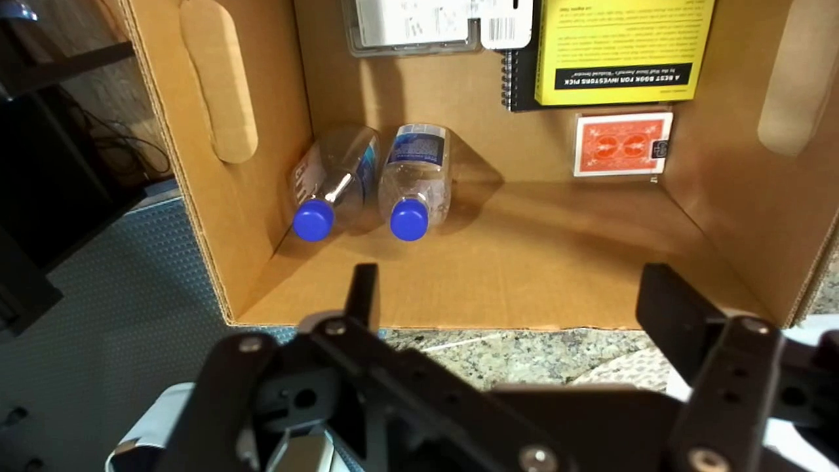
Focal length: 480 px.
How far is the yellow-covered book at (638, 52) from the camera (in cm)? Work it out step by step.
Real span: about 14.3 cm
Opposite edges: (539, 52), (703, 52)
Apparent span = 703 - 539 = 164 px
Depth = focal length * real span / apparent span = 480 * 14.3 / 164 = 41.9 cm
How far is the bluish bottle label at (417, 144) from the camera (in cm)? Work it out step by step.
Real span: about 4.8 cm
Opposite edges: (394, 143), (443, 146)
Apparent span = sqrt((443 - 394)^2 + (146 - 143)^2) = 49 px
Depth = focal length * real span / apparent span = 480 * 4.8 / 49 = 47.0 cm
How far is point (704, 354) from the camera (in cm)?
12.7
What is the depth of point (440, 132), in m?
0.494
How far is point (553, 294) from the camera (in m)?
0.362
